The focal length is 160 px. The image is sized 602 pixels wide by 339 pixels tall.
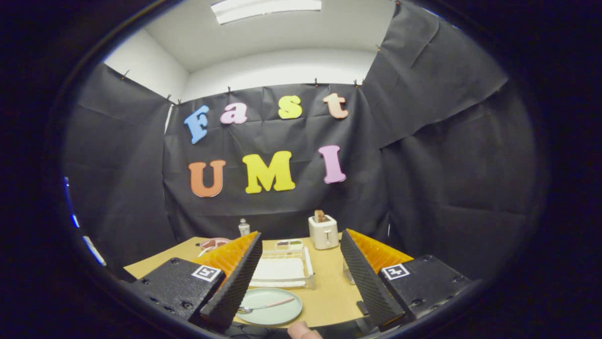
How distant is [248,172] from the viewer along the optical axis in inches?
43.16

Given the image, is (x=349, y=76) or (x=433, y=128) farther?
(x=349, y=76)

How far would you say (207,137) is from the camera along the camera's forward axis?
109.6 centimetres

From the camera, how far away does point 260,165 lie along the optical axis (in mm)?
1116

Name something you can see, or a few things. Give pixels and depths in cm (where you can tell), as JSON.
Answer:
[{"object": "white wire dish rack", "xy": [283, 270]}, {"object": "pinkish dish", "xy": [213, 243], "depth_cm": 77.4}, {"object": "small bottle", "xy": [243, 227], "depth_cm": 77.4}, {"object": "small tray", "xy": [289, 245], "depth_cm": 80.2}, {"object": "white toaster", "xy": [324, 231], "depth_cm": 72.9}, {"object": "pale green plate", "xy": [271, 316]}]

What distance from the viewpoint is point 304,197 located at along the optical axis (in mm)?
1095

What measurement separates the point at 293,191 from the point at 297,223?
0.863ft

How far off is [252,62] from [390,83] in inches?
55.51

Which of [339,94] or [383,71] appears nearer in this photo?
[383,71]

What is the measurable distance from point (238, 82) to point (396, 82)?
4.422ft

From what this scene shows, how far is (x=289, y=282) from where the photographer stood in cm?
37.7

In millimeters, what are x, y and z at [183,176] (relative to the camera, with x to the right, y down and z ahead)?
(-927, 58, 1007)

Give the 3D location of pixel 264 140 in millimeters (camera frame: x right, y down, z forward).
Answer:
(-267, -245, 1141)

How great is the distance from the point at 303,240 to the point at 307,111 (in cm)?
108.6

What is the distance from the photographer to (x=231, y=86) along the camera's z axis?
47.58 inches

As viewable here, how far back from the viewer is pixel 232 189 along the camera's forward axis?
1061 millimetres

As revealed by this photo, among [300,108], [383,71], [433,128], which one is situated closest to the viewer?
[433,128]

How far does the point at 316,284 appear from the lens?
0.398 metres
